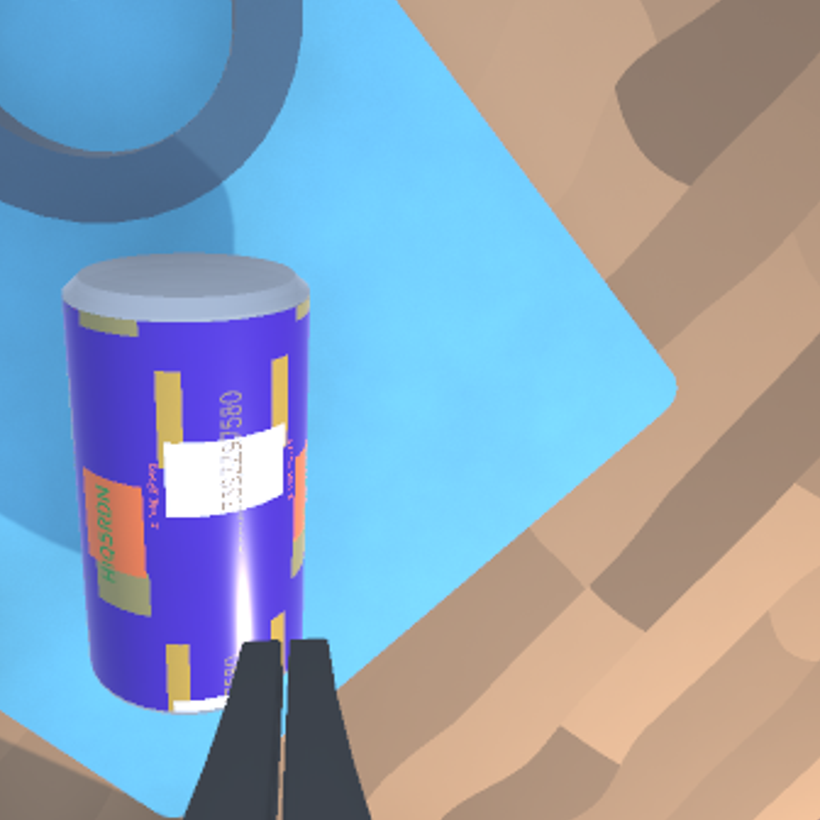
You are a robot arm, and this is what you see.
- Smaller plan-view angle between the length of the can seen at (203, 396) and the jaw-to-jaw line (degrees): 87°
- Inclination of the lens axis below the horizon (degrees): 63°
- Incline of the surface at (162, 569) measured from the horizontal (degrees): 15°
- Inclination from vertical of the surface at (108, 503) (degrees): 49°
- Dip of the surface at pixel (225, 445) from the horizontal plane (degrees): 15°
